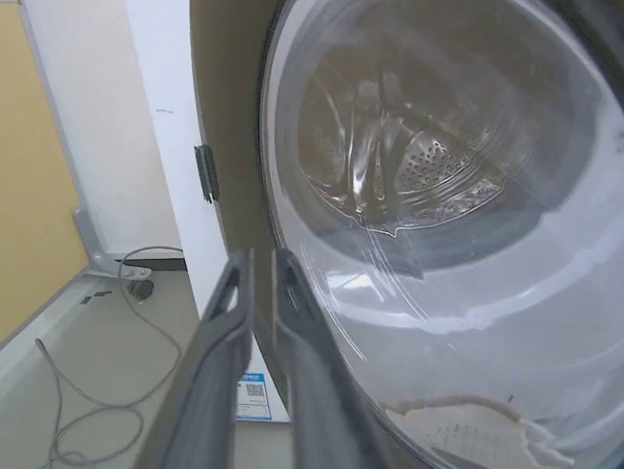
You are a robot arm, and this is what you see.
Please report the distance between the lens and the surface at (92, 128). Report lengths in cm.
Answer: 95.5cm.
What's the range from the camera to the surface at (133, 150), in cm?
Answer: I'd say 97.9cm.
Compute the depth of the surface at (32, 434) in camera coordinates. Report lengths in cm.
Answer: It's about 66.1cm away.
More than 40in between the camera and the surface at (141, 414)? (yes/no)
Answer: No.
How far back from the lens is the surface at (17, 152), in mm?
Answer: Approximately 819mm.
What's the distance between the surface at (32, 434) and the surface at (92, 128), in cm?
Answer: approx 72.2cm
